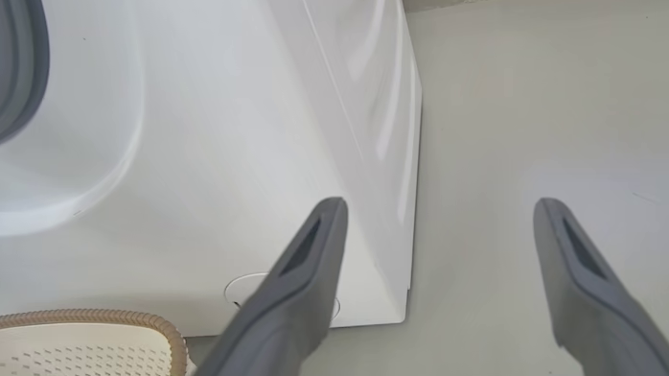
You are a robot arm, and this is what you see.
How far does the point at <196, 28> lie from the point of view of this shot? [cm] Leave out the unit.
24.9
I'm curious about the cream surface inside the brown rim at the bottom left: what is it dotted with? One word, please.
Holes
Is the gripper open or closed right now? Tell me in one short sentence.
The gripper is open.
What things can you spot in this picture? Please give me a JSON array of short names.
["white washing machine", "basket", "floor", "gripper fingers"]
